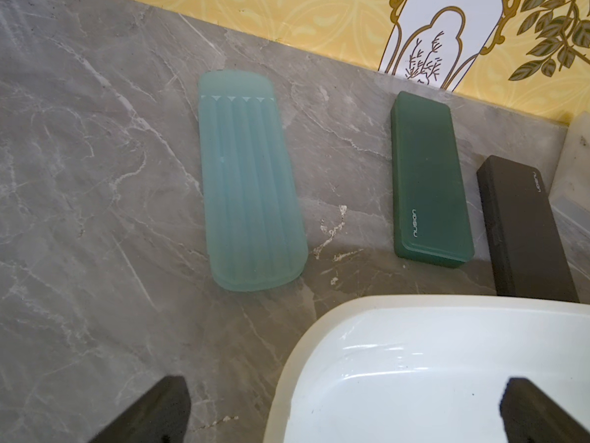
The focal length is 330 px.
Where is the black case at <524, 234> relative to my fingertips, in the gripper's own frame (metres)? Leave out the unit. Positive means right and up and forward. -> (0.184, -0.084, 0.223)
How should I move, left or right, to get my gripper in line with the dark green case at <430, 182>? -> right
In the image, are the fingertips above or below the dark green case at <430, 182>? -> below
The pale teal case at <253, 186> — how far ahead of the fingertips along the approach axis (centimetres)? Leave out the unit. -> 21.2
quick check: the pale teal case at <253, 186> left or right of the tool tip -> left
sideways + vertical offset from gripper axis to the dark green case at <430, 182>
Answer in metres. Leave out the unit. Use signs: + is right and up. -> (0.091, -0.041)
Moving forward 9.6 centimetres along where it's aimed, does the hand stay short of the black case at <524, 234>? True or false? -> true
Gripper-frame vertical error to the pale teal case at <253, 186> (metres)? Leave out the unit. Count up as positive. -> -0.031
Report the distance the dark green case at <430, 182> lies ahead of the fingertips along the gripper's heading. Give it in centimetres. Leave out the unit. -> 24.6
